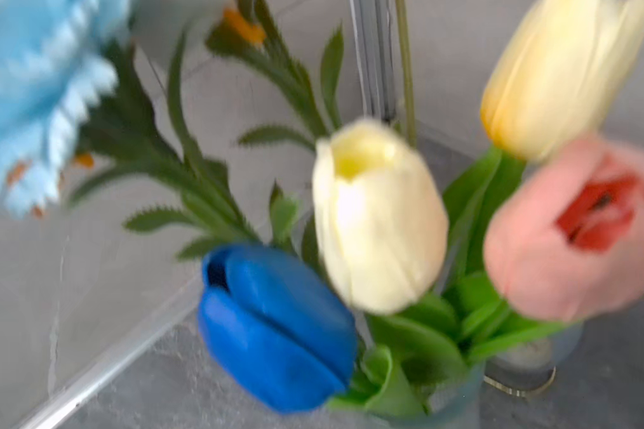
- Looking at the picture, what's the actual width of the dark-blue tulip at <274, 332>?
- The dark-blue tulip at <274, 332>: about 2.9 cm.
- Actual length of the dark-blue tulip at <274, 332>, please.
- around 4.3 cm
- Find the real distance, not the image one, between the dark-blue tulip at <274, 332> and the pink tulip at <583, 229>.
- Roughly 6.2 cm in a straight line.
- Give me the range from the camera to the dark-blue tulip at <274, 332>.
- The camera is 8.8 cm from the dark-blue tulip at <274, 332>.
